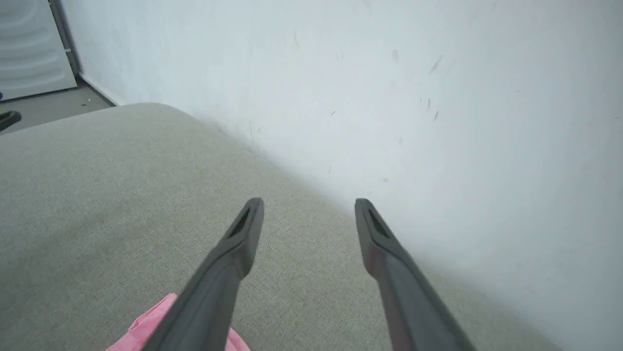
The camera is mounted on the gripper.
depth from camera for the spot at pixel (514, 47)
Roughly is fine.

Seen from the camera, the spot at pixel (514, 47) lies at a depth of 28 cm.

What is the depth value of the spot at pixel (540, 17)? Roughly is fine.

The image puts the spot at pixel (540, 17) at a depth of 25 cm.

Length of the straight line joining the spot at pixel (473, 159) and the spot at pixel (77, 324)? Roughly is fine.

The straight-line distance between the spot at pixel (473, 159) and the spot at pixel (77, 324) is 53 cm.

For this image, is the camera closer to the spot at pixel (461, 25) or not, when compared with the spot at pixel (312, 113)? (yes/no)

yes

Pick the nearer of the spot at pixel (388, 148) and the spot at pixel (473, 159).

For the spot at pixel (388, 148) versus the spot at pixel (473, 159), closer to the camera is the spot at pixel (473, 159).

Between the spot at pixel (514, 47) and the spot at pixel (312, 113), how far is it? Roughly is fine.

The Euclidean distance from the spot at pixel (312, 113) to the spot at pixel (514, 47) measures 34 cm.

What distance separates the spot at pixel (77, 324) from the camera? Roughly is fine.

Seen from the camera, the spot at pixel (77, 324) lies at a depth of 23 cm.

